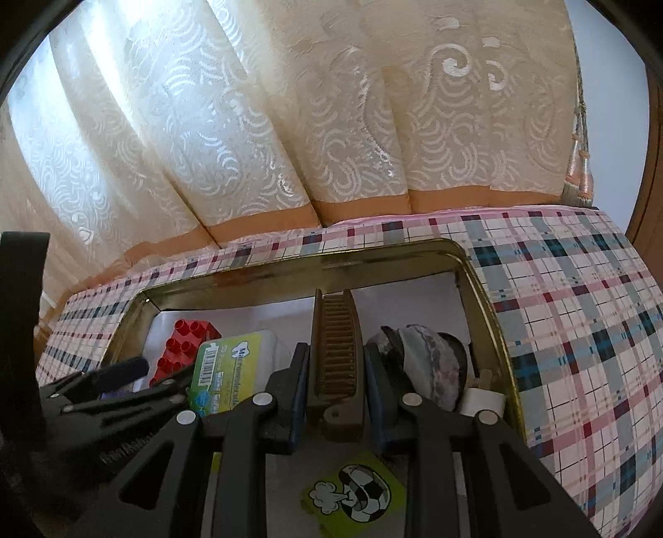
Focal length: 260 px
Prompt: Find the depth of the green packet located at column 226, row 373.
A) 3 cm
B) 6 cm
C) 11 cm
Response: C

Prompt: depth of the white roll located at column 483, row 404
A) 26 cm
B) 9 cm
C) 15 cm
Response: B

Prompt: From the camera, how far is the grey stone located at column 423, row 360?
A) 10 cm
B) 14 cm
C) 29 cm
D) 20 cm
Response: A

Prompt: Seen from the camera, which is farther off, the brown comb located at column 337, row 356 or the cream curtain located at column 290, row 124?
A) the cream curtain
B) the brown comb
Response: A

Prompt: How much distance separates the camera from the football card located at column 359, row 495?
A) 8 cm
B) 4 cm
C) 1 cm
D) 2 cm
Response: A

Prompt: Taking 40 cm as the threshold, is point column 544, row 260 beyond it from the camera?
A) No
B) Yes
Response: A

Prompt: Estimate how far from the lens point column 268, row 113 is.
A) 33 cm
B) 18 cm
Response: B

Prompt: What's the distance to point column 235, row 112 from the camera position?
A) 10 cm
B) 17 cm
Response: B

